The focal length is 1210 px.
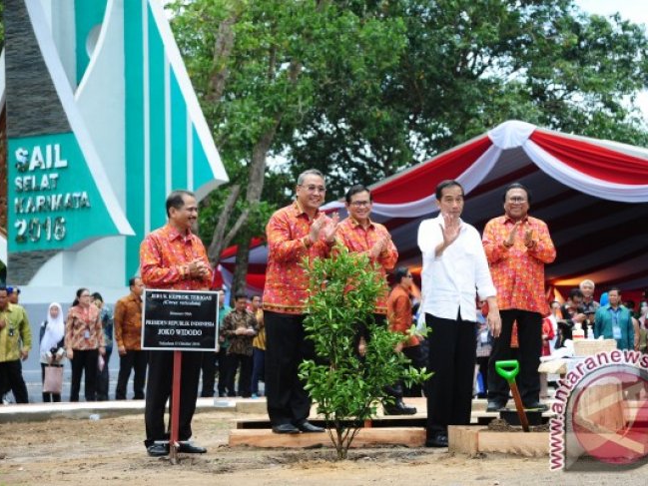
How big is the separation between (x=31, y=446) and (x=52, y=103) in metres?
9.12

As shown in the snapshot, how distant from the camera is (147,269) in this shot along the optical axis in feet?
27.1

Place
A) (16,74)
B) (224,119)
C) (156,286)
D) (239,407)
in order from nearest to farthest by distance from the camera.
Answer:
(156,286) < (239,407) < (16,74) < (224,119)

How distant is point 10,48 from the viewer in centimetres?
1874

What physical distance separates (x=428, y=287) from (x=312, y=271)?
95 centimetres

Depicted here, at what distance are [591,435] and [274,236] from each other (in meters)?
2.63

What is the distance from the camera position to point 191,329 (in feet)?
26.9

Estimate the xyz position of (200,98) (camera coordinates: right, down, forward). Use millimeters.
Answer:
(-2586, -3024, 25238)

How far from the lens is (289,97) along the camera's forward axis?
24360 millimetres

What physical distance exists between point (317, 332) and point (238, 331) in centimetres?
998

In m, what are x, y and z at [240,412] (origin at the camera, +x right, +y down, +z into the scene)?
(-0.99, 2.01, 14.27)

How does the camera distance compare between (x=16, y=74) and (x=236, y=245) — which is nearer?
(x=16, y=74)

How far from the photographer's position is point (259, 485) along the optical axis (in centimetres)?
672

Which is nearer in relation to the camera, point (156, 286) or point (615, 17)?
point (156, 286)

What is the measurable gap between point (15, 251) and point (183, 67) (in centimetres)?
400

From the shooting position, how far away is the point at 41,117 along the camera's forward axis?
18.6 meters

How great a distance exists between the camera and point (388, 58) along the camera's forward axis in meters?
25.7

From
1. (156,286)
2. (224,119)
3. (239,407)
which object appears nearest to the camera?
(156,286)

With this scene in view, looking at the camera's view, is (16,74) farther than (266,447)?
Yes

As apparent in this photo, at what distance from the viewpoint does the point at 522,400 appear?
29.7ft

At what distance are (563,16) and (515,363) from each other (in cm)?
2481

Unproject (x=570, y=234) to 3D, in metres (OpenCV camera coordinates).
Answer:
(4.52, -0.16, 22.15)

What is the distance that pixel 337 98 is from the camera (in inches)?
1127
